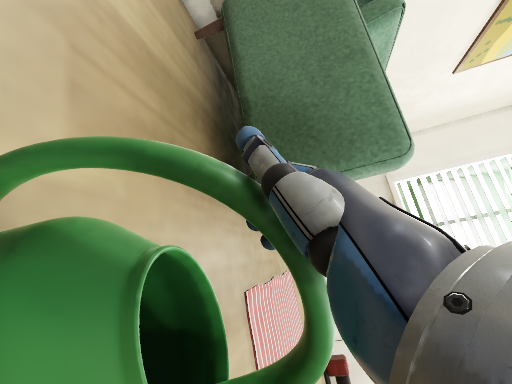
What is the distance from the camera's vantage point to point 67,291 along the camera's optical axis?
0.421 ft

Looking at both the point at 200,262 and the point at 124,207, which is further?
the point at 200,262

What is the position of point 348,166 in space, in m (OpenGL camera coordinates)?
(0.256, 0.071, -0.678)

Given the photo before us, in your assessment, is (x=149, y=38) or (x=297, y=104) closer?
(x=149, y=38)

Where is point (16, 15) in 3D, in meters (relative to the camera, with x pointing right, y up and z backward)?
(-0.310, 0.228, -0.316)

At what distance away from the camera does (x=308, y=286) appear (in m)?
0.13

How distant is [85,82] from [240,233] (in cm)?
67.4

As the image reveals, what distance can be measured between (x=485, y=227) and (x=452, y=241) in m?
3.11

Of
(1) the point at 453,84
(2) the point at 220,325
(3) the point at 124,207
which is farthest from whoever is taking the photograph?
(1) the point at 453,84

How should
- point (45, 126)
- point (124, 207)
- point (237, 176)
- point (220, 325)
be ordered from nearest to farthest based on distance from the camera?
point (237, 176)
point (220, 325)
point (45, 126)
point (124, 207)

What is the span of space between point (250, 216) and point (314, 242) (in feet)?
0.15

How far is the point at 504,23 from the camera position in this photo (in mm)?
1375

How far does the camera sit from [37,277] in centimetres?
12.9

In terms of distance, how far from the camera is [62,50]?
0.37 metres

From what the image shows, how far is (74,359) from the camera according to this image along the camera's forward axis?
0.12 metres

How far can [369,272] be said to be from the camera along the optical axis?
0.06m

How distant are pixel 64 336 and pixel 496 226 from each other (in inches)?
127.07

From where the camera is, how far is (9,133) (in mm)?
275

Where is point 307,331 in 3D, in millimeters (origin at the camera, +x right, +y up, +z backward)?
(30, -80, -140)

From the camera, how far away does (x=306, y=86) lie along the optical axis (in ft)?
2.49

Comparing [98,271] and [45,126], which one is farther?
[45,126]

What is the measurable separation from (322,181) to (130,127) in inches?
19.02

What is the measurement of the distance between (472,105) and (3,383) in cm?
321.9
